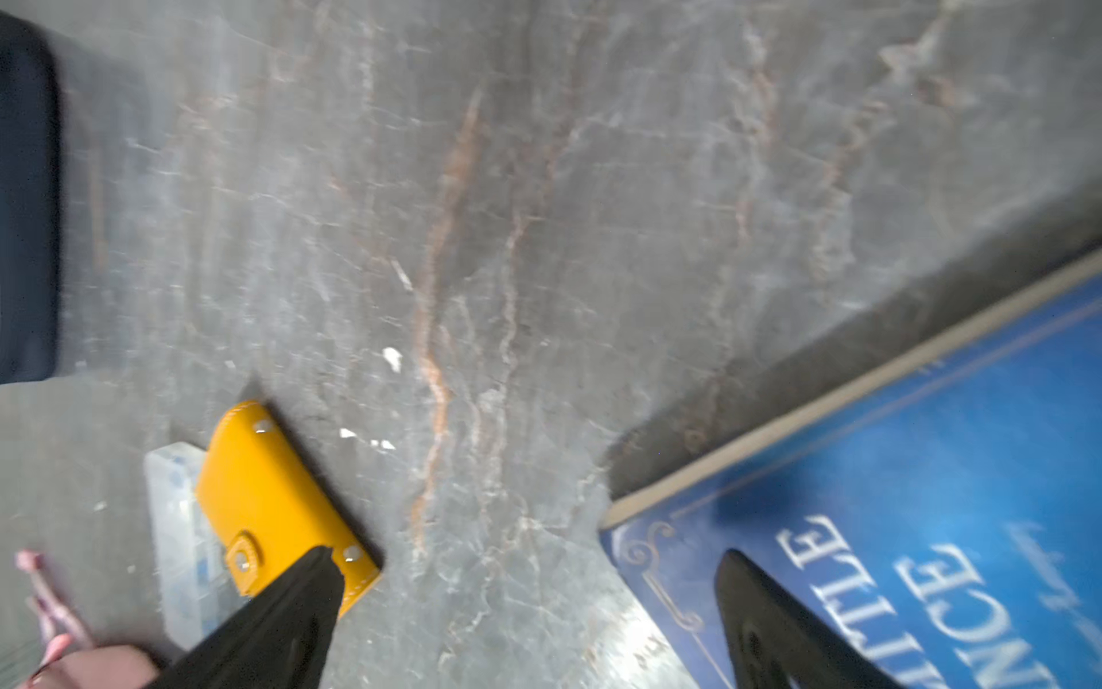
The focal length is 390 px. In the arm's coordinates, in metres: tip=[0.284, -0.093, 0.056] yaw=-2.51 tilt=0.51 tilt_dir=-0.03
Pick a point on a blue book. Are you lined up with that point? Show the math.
Blue book: at (912, 500)
Going straight down, the gripper lands at: (580, 471)
Gap right in the picture ≈ 0.086 m
Gap up in the picture ≈ 0.015 m, after correcting for the viewing angle (in raw pixels, the point is below the landing spot)
Picture right, in the arm's axes = (cos(yaw), sin(yaw)) = (cos(-2.51), sin(-2.51)) = (-0.807, -0.590)
Picture up, in the arm's axes = (-sin(yaw), cos(yaw)) = (0.590, -0.807)
Move = gap right × picture right + gap up × picture up = 0.086 × (-0.807, -0.590) + 0.015 × (0.590, -0.807) = (-0.061, -0.063) m
Target = tip + move = (0.284, -0.093) + (-0.061, -0.063) = (0.223, -0.156) m
Length of the move = √((-0.061)² + (-0.063)²) = 0.088 m
Lined up (within 0.02 m)? 0.088 ≥ 0.02, so no
